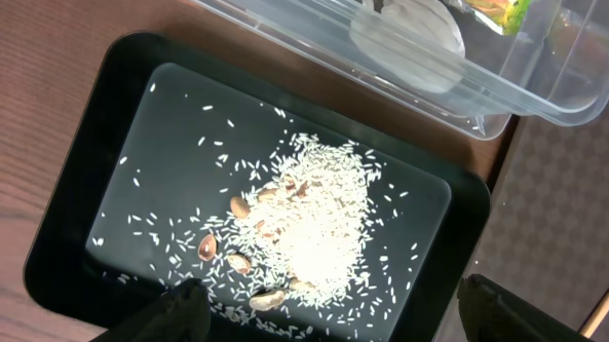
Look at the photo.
Depth-wise, along the approach, the black tray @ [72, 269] lies in front of the fingers by 11.3 centimetres.
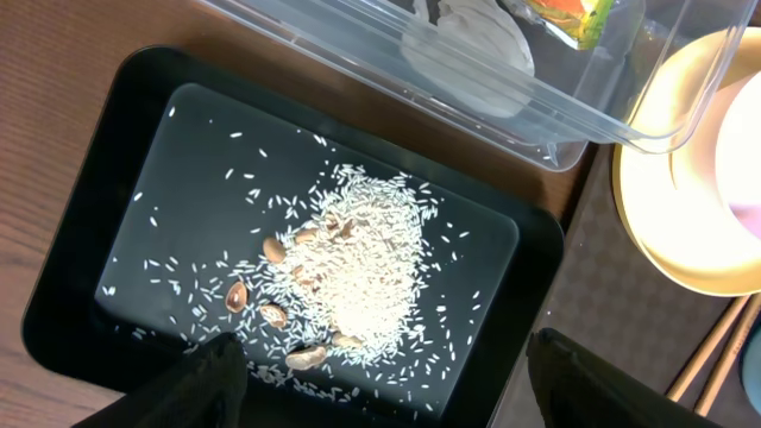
Depth-wise, along the approach, the yellow plate @ [709, 260] lies in front of the fingers by 17.5 centimetres.
